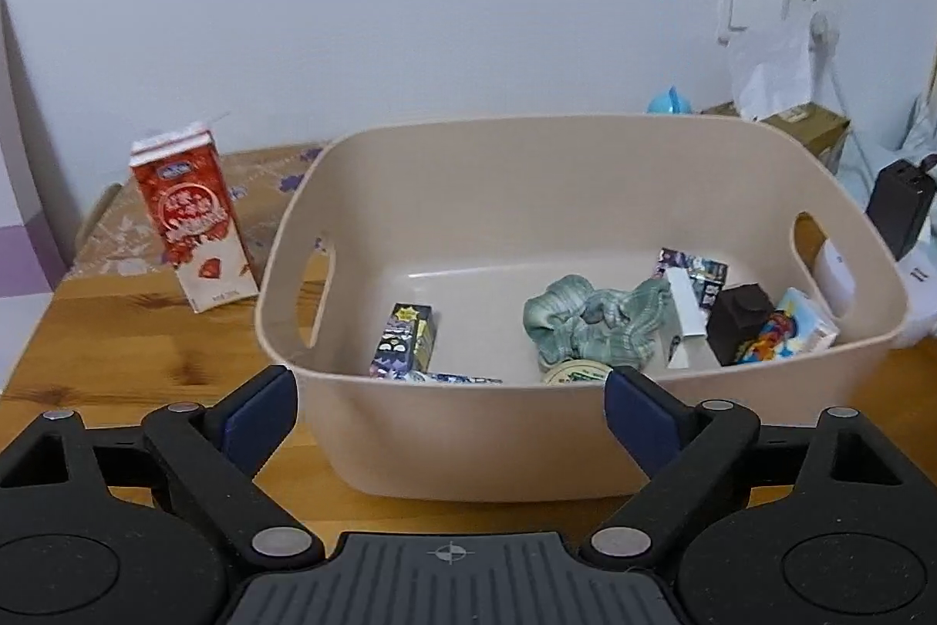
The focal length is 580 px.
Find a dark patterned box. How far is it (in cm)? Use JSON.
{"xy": [406, 341], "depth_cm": 33.6}
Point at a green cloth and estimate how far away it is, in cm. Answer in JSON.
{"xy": [587, 322], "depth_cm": 33.0}
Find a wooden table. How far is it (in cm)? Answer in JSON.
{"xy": [144, 349], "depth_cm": 37.2}
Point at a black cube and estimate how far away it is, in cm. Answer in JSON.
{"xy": [737, 322], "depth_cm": 30.6}
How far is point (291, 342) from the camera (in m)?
0.246
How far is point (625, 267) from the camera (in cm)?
40.2
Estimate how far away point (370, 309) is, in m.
0.379
